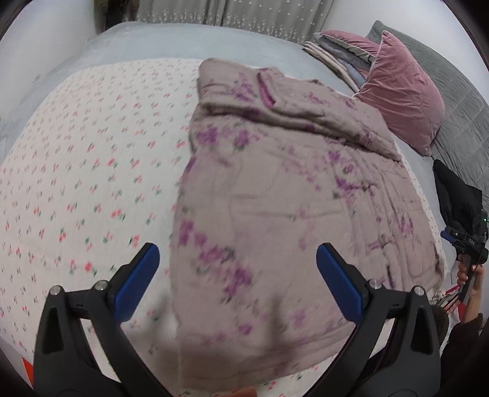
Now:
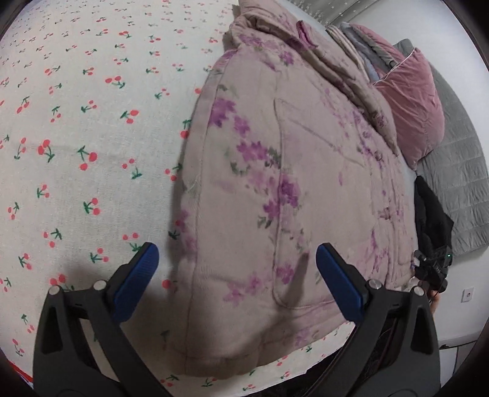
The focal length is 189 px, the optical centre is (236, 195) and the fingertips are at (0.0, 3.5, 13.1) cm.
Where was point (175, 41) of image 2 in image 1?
[150, 160]
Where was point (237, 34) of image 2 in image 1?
[195, 135]
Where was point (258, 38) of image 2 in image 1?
[214, 129]
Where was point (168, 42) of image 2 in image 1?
[145, 163]
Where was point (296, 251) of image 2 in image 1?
[253, 314]
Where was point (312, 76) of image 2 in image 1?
[270, 144]
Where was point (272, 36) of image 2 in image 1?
[228, 117]
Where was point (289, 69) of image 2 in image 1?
[245, 153]
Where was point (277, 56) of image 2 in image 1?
[230, 145]
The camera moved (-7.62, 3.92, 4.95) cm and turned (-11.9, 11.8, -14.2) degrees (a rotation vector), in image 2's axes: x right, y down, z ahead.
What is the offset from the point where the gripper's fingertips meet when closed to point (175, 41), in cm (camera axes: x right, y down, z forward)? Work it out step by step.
Match in image 1: (150, 160)
Lens distortion: too large to triangulate
Depth ≈ 14.5 cm
Right of the camera ≈ -6.5 cm
Down from the camera ≈ -16.6 cm
From the fingertips = (right, down, depth) - fingertips = (-6.5, -16.6, 14.5) - (0.0, 3.5, 13.1) = (-6.5, -20.1, 1.4) cm
Between the fingers? no
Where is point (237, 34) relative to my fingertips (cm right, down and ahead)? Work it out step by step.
Match in image 1: (195, 135)
Lens distortion: large, but it mostly cancels out here
Without the rotation = (195, 135) rotated by (11.9, -11.8, 14.2) degrees = (170, 67)
Disparity in x = 170 - 237 = -67 px
Pixels from centre = 170 - 236 = -66 px
Depth = (focal length × move right - pixels from centre × move ahead) / disparity = (189 × (-7.62) - (-66) × 4.95) / (-67) = (-1440.18 - (-326.7)) / (-67) = -1113.48 / (-67) = 16.6 cm
Right of the camera ≈ 0.2 cm
Down from the camera ≈ -19.4 cm
From the fingertips = (right, down, depth) - fingertips = (0.2, -19.4, 16.6) - (0.0, 3.5, 13.1) = (0.2, -22.9, 3.5) cm
Between the fingers? no
